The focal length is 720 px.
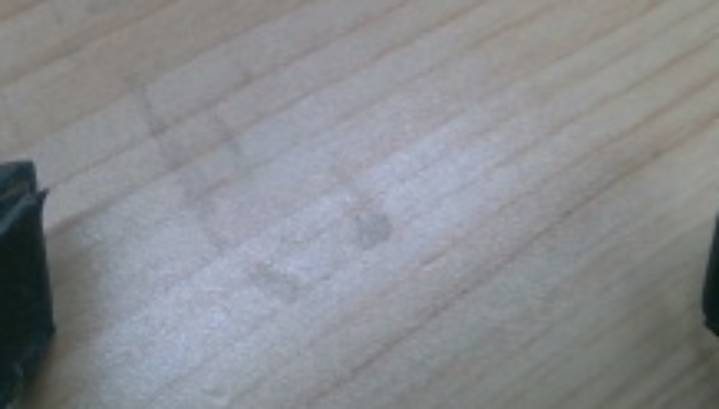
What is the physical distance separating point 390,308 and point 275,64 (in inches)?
1.68

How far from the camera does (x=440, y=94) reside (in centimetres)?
11.6

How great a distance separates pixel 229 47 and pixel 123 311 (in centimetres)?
4.5

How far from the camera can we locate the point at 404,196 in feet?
0.36

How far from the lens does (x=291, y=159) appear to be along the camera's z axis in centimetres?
11.0

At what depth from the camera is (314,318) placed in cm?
10.3

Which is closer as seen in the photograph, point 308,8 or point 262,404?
point 262,404

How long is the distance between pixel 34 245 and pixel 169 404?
0.097 ft

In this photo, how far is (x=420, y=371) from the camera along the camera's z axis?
102 millimetres

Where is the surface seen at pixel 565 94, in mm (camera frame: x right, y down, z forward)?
(33, -18, 119)

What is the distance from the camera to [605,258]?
4.38 inches

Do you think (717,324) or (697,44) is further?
(697,44)

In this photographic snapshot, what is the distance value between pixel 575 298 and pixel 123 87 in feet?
0.25

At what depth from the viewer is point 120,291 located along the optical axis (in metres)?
0.10

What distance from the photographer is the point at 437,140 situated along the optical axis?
114mm

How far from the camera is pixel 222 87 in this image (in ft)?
0.37

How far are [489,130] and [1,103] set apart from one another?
0.08 meters

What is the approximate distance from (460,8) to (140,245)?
6.6cm

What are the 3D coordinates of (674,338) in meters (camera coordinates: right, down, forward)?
(0.045, 0.019, 0.109)

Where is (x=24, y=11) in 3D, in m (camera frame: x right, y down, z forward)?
(-0.055, -0.032, 0.112)

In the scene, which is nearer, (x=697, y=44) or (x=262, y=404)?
(x=262, y=404)
